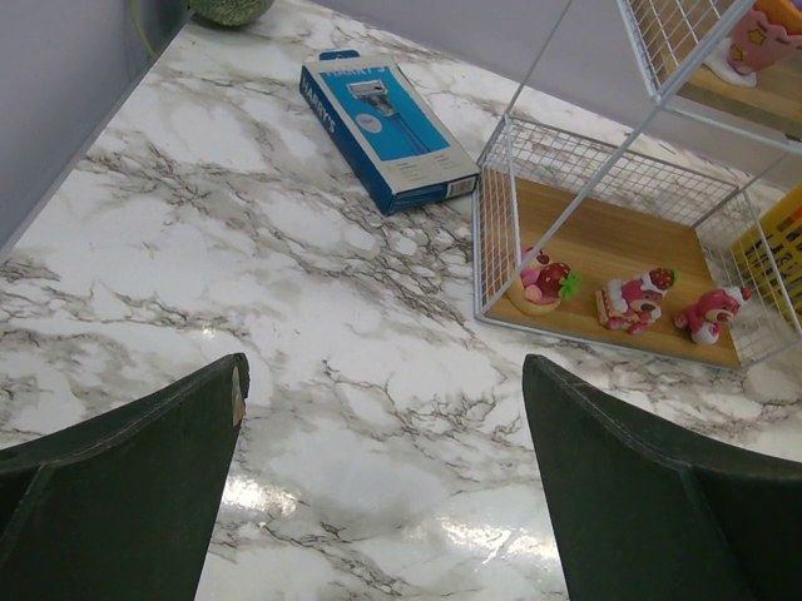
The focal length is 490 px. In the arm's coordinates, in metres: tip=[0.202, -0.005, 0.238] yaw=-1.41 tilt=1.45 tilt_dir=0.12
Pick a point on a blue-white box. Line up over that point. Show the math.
Blue-white box: pixel (407, 159)
Going straight down, the gripper lands at: (298, 505)
Error right in the picture ≈ 0.068 m
Error up in the picture ≈ 0.320 m
Picture right, in the arm's axes = (cos(yaw), sin(yaw)) = (cos(-1.41), sin(-1.41)) = (0.160, -0.987)
Picture up, in the arm's axes = (-sin(yaw), cos(yaw)) = (0.987, 0.160)
Move = error right × picture right + error up × picture up = 0.068 × (0.160, -0.987) + 0.320 × (0.987, 0.160) = (0.327, -0.016) m
Goal = tip + move = (0.202, -0.005) + (0.327, -0.016) = (0.529, -0.021) m
Distance to move = √(0.327² + (-0.016)²) = 0.327 m
Lined up already (within 0.02 m)? 0.327 ≥ 0.02, so no
